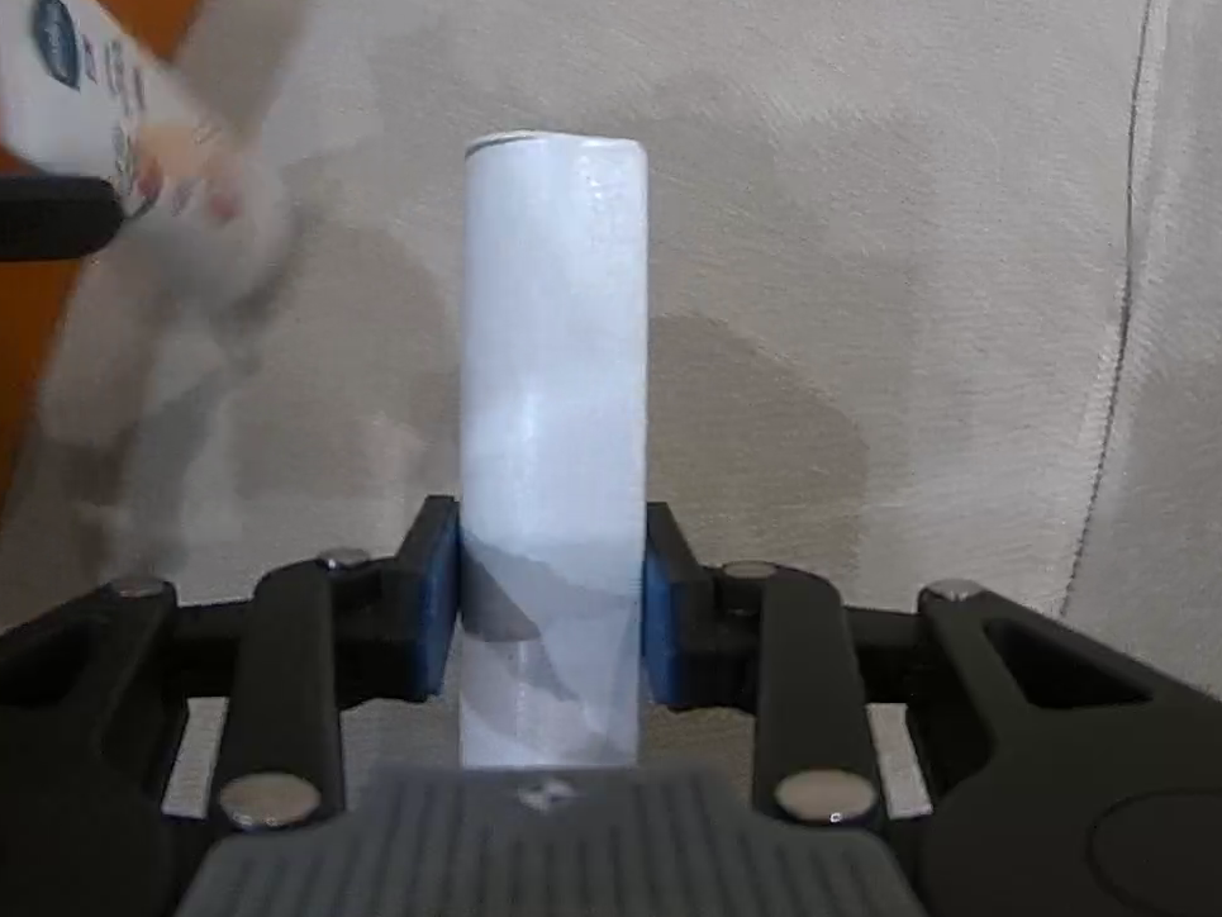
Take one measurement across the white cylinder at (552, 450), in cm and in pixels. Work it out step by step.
Real size ≈ 2.5 cm
Opposite edges: (460, 450), (646, 450)
Apparent size = 646 - 460 = 186 px
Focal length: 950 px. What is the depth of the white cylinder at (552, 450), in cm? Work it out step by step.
Depth = focal length * real size / apparent size = 950 * 2.5 / 186 = 12.8 cm
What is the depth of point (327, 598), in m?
0.089
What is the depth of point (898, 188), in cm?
22.2
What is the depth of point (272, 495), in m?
0.217
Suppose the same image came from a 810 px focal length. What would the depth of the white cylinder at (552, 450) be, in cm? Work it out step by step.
Depth = focal length * real size / apparent size = 810 * 2.5 / 186 = 10.9 cm
